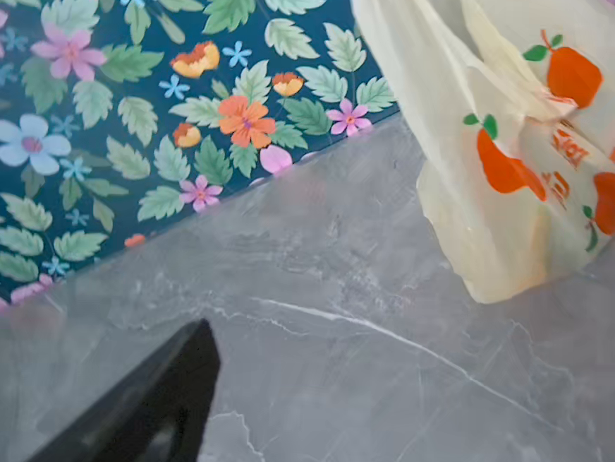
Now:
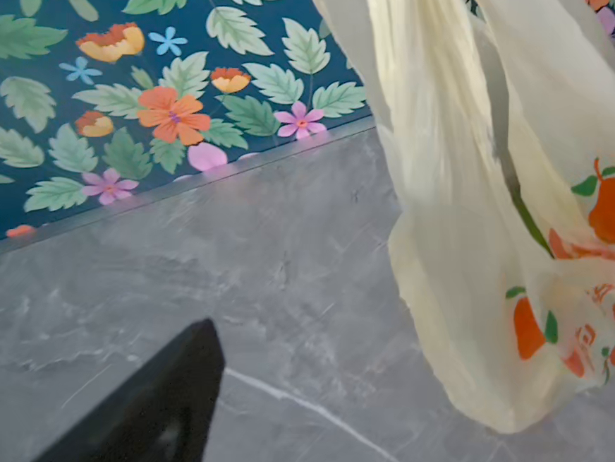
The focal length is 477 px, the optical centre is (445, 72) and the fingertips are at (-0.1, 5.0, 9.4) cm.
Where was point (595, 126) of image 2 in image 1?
[536, 0]
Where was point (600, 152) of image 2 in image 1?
[546, 25]
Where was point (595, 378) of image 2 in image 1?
[578, 231]
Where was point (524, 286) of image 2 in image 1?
[477, 114]
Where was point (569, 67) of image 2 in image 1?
out of view
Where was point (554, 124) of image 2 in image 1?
out of view
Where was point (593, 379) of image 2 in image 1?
[576, 230]
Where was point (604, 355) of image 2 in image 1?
[587, 215]
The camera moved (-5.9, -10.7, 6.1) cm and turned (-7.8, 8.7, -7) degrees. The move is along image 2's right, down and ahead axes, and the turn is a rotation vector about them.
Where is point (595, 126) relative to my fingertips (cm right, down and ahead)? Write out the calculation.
In image 1: (536, 0)
Lens distortion: small
Without the rotation = (536, 0) rotated by (7.8, -8.7, 7) degrees = (476, -59)
Disparity in y = -59 - 126 = -185 px
Pixels from centre = -59 - 72 = -131 px
Depth = (focal length · move down - pixels from centre · move ahead) / disparity = (477 · (-10.7) - (-131) · 6.1) / (-185) = (-5103.9 - (-799.1)) / (-185) = -4304.8 / (-185) = 23.3 cm
Right of the camera ≈ 7.2 cm
Down from the camera ≈ 2.5 cm
From the fingertips = (right, down, depth) - fingertips = (7.2, 2.5, 23.3) - (-0.1, 5.0, 9.4) = (7.3, -2.5, 13.9) cm
Between the fingers? no
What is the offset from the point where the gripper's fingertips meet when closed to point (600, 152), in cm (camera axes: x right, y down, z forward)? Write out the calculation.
In image 1: (546, 25)
Lens distortion: small
Without the rotation = (546, 25) rotated by (7.8, -8.7, 7) degrees = (482, -32)
Disparity in y = -32 - 152 = -184 px
Pixels from centre = -32 - 72 = -104 px
Depth = (focal length · move down - pixels from centre · move ahead) / disparity = (477 · (-10.7) - (-104) · 6.1) / (-184) = (-5103.9 - (-634.4)) / (-184) = -4469.5 / (-184) = 24.3 cm
Right of the camera ≈ 7.8 cm
Down from the camera ≈ 3.9 cm
From the fingertips = (right, down, depth) - fingertips = (7.8, 3.9, 24.3) - (-0.1, 5.0, 9.4) = (7.9, -1.1, 14.9) cm
Between the fingers? no
